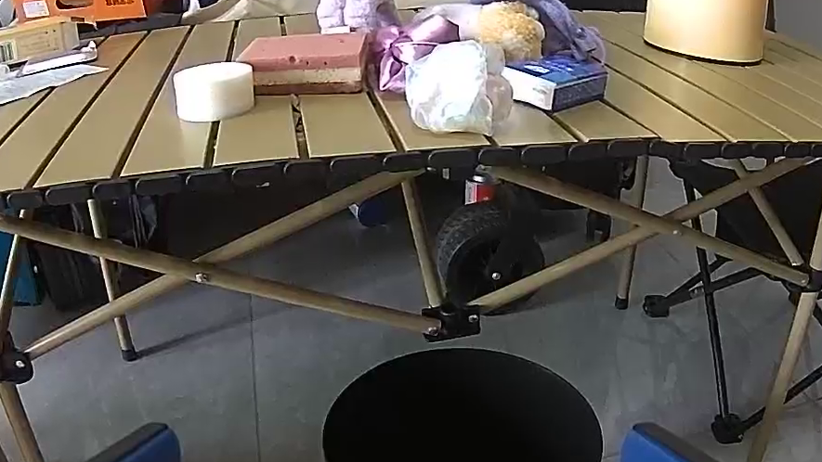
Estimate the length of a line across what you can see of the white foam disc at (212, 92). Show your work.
Actual span ≈ 6.0 cm
Edge pixels: (174, 98), (254, 87)
Apparent span = √((254 − 174)² + (98 − 87)²) = 81 px
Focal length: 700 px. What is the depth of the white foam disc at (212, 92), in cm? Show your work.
Depth = focal length × actual span / apparent span = 700 × 6.0 / 81 = 51.9 cm
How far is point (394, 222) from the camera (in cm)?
142.8
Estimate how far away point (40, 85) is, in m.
0.615
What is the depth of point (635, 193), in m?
1.045
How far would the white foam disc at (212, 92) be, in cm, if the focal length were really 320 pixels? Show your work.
Depth = focal length × actual span / apparent span = 320 × 6.0 / 81 = 23.7 cm
